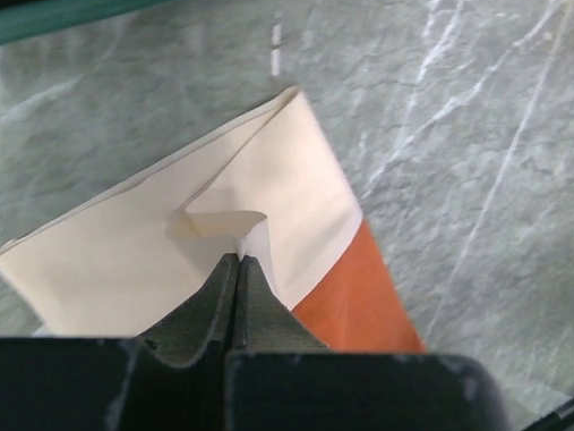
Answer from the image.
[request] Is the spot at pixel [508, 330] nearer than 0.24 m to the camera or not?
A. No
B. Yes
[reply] A. No
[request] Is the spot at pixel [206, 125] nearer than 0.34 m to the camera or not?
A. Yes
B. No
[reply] A. Yes
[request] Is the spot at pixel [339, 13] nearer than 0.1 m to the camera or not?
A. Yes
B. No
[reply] B. No
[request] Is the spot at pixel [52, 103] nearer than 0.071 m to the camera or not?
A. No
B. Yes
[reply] A. No
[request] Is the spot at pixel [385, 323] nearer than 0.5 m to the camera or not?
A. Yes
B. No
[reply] A. Yes
